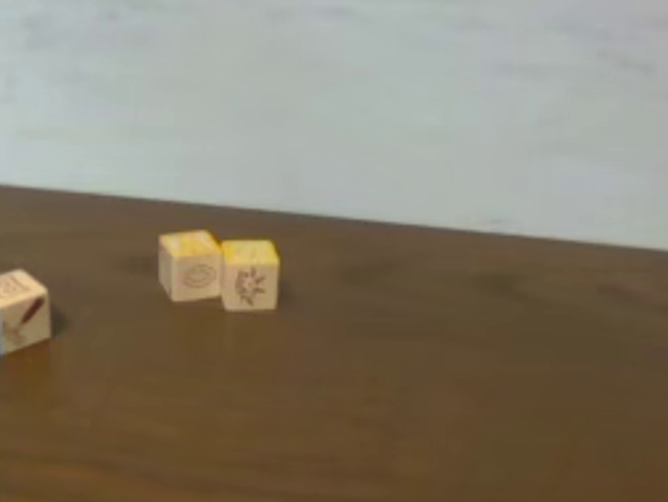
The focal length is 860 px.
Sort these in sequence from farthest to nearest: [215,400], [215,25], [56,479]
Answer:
[215,25] → [215,400] → [56,479]

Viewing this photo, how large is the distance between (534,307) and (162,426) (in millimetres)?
250

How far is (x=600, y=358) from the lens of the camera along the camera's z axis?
483 mm

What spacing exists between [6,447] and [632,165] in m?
0.429

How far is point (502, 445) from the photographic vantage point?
15.88 inches

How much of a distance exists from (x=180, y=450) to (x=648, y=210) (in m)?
0.374

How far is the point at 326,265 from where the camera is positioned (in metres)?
0.550

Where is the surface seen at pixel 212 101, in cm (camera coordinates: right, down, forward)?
(-8.2, -9.9, 57.8)

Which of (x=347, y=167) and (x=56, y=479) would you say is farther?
(x=347, y=167)

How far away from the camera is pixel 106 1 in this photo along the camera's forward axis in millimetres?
554

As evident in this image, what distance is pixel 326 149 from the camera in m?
0.589

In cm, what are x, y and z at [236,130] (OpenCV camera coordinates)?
(-6.8, -8.0, 58.6)

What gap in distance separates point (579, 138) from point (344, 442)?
0.950 feet

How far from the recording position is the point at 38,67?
0.574 meters

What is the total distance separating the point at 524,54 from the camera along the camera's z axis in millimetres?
558

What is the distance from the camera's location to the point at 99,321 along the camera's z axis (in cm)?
46.1

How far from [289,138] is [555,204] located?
0.185m

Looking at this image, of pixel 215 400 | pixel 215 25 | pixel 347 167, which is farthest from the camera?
pixel 347 167

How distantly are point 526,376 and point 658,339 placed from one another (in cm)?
10.0

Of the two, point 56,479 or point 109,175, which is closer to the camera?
point 56,479

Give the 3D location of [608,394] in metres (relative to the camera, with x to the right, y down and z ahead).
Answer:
(0.140, 0.075, 0.451)

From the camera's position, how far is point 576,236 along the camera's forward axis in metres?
0.608

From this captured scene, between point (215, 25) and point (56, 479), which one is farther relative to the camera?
point (215, 25)
